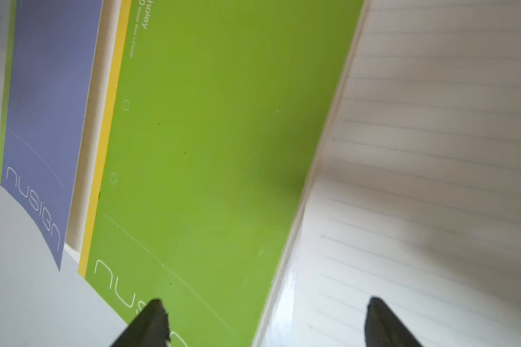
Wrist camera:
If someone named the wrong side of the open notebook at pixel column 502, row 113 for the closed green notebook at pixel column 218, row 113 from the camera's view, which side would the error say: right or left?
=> right
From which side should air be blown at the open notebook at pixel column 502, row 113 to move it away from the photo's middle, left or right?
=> left
